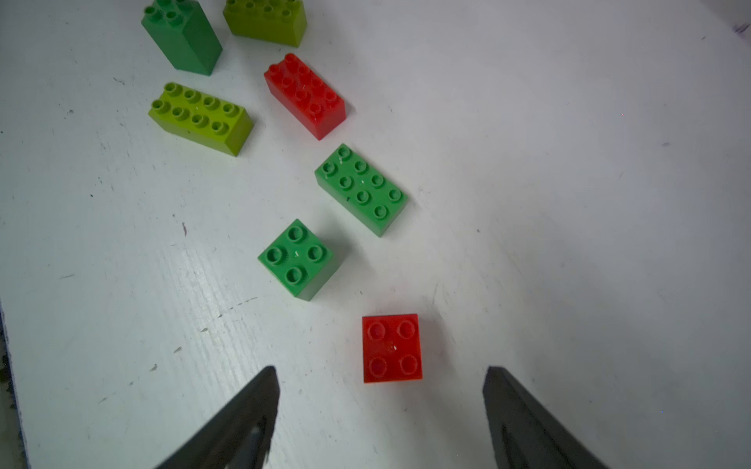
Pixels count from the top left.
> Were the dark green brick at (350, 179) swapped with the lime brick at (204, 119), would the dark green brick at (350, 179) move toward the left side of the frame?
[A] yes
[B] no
[A] yes
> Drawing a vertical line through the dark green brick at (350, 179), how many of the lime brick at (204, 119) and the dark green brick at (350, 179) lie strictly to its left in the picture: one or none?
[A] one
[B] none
[A] one
